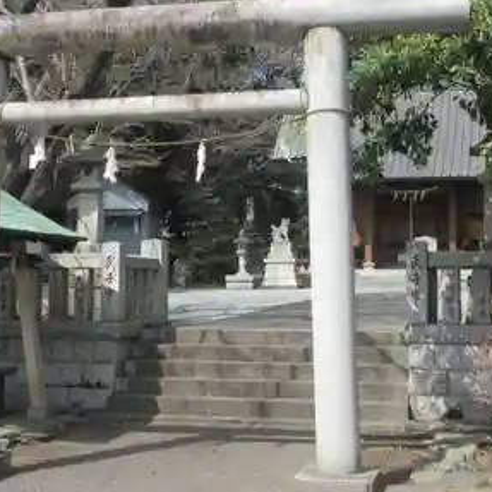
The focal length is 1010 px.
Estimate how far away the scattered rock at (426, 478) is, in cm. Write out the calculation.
Edge pixels: (409, 477), (446, 474)
Physical span: about 30.7 cm
Span in the image = sqrt((446 - 409)^2 + (477 - 474)^2) = 37 px
Depth = focal length * physical span / span in the image = 1010 * 30.7 / 37 = 838.0 cm
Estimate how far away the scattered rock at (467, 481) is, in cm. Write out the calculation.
Edge pixels: (442, 480), (486, 480)
Physical span: about 35.5 cm
Span in the image = 486 - 442 = 44 px
Depth = focal length * physical span / span in the image = 1010 * 35.5 / 44 = 814.9 cm
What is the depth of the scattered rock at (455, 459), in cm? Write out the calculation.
Edge pixels: (437, 462), (477, 457)
Physical span: about 35.3 cm
Span in the image = sqrt((477 - 437)^2 + (462 - 457)^2) = 40 px
Depth = focal length * physical span / span in the image = 1010 * 35.3 / 40 = 891.3 cm
